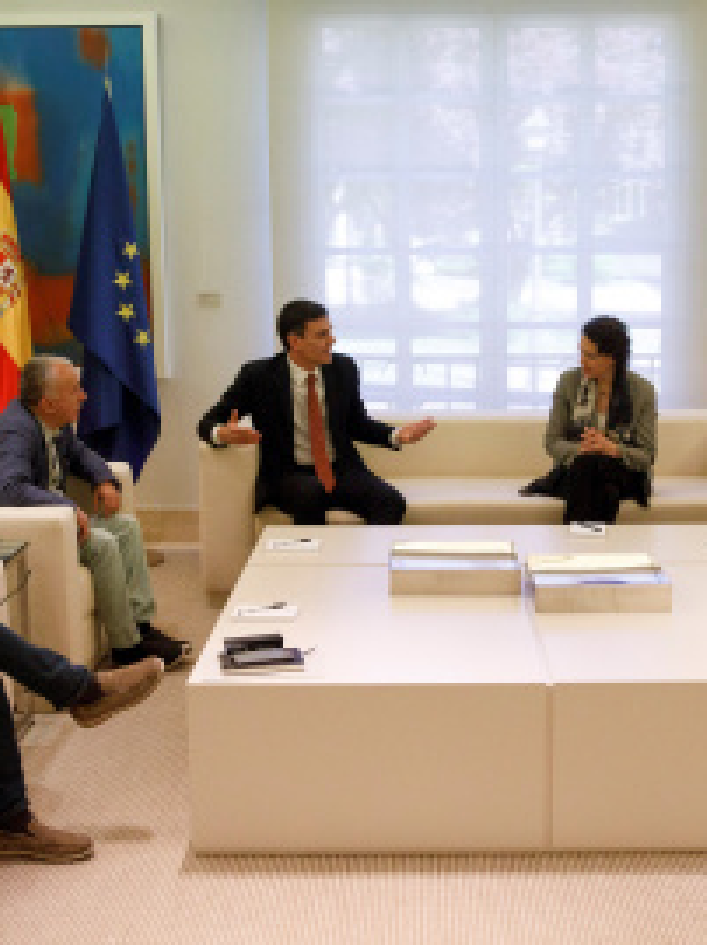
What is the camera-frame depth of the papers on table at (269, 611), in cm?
443.4
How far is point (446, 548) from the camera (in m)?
4.910
